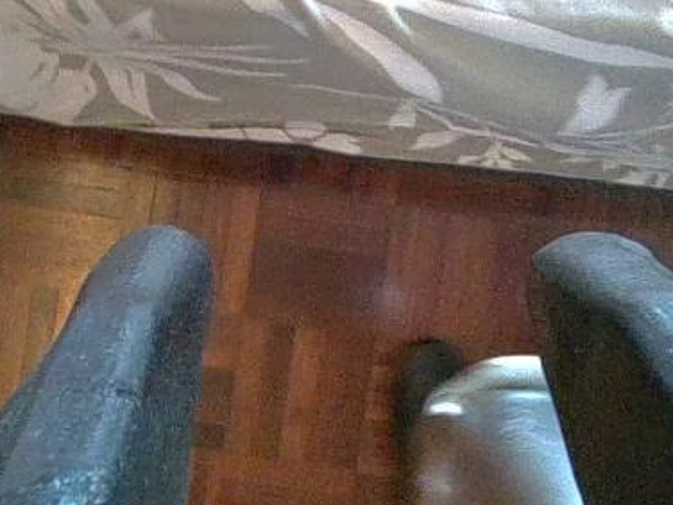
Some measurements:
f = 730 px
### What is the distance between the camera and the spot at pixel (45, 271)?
68.4 centimetres.

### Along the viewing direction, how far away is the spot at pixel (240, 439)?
69.7 centimetres.

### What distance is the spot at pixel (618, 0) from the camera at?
27.2 centimetres.

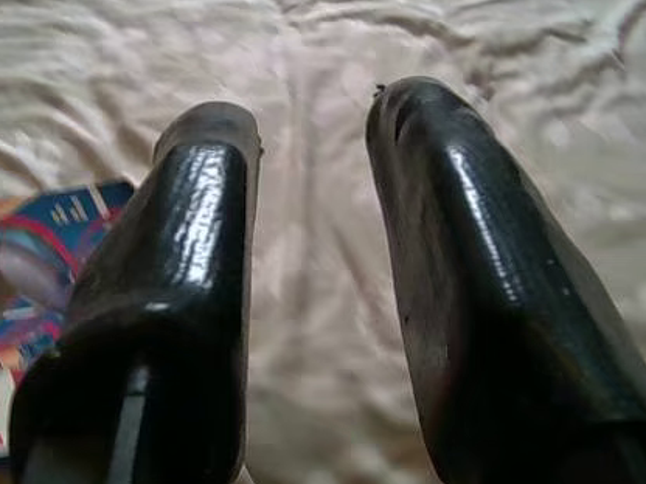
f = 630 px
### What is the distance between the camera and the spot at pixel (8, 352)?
30.4 centimetres.

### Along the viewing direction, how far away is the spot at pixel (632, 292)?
37.1 centimetres.

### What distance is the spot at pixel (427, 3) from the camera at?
54.6 centimetres.

